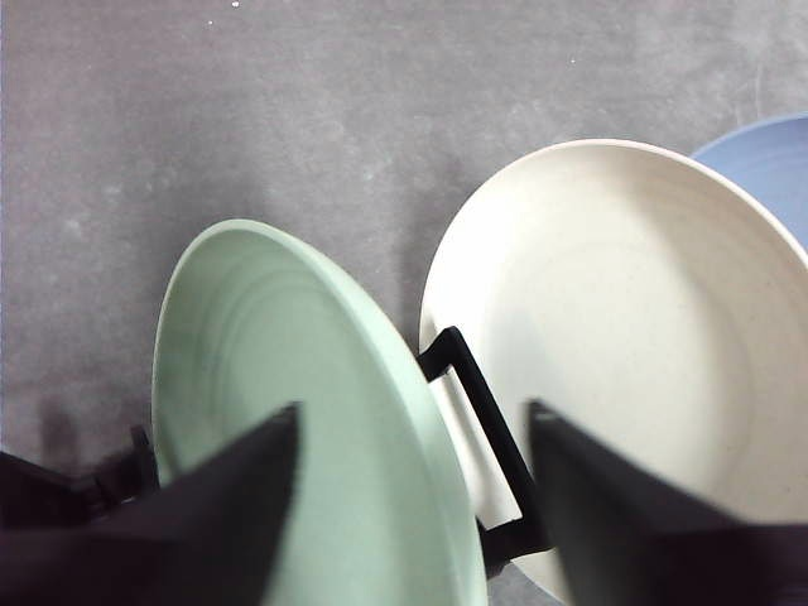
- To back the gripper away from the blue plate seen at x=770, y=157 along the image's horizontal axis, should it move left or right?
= left
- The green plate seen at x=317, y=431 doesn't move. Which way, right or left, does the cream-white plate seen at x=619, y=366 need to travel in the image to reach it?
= left
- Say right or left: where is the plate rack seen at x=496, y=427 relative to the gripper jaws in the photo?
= right
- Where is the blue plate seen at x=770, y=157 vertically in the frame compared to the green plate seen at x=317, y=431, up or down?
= up
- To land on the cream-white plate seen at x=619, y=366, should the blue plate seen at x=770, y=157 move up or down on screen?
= down
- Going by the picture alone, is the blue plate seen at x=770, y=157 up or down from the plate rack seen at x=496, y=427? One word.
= up
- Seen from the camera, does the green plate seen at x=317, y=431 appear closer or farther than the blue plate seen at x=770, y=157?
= closer
